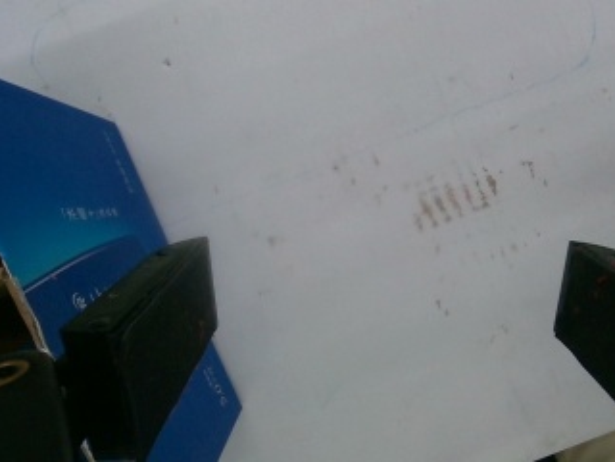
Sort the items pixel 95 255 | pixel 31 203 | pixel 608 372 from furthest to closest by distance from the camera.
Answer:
pixel 95 255, pixel 31 203, pixel 608 372

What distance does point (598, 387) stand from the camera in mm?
336

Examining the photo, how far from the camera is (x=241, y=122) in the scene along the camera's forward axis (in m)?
0.32

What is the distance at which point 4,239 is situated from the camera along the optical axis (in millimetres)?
175

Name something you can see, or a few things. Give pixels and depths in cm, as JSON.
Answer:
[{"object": "white sheet", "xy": [348, 116], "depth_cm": 31.9}]

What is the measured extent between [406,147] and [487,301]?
0.14 m

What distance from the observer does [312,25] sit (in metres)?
0.32

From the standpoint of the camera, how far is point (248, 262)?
332 millimetres

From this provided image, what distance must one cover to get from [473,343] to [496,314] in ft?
0.10

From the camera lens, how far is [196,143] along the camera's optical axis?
32.6 cm

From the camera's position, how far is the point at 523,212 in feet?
1.06

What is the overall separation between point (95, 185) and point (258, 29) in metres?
0.16

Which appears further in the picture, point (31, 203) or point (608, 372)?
point (31, 203)

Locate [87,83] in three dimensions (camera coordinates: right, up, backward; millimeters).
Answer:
(-163, 110, -325)

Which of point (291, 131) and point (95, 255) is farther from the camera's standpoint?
point (291, 131)

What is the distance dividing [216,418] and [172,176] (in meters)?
0.18

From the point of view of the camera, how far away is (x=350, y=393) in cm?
33.9

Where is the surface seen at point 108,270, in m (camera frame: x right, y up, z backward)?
(-0.109, -0.022, -0.240)
